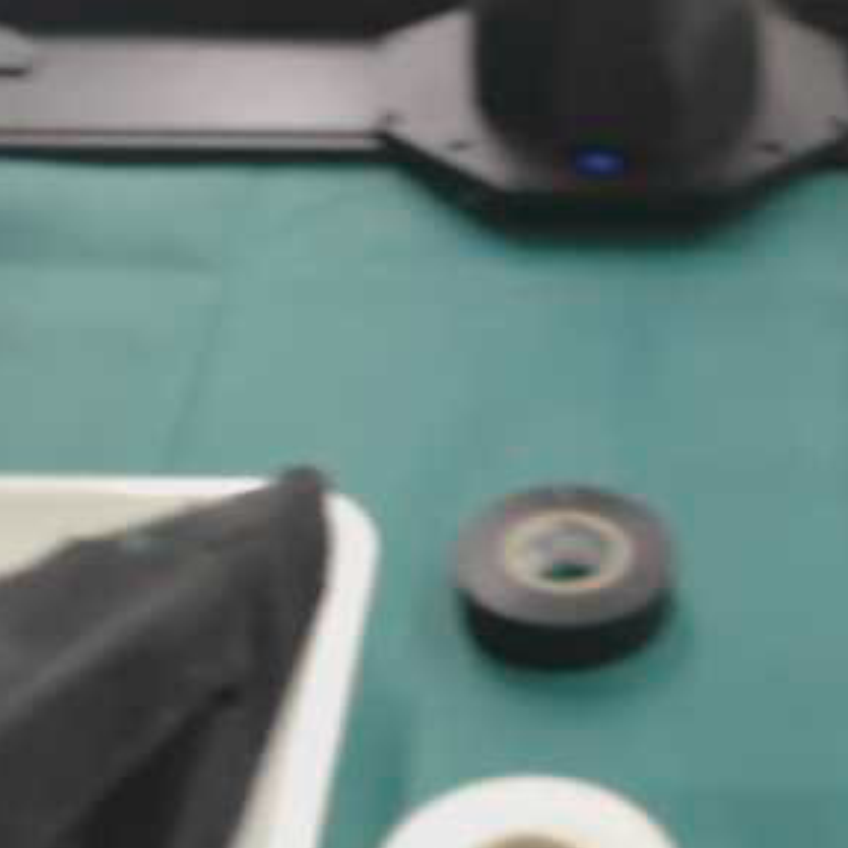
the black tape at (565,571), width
2.5 inches.

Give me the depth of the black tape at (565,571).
22.9 inches.

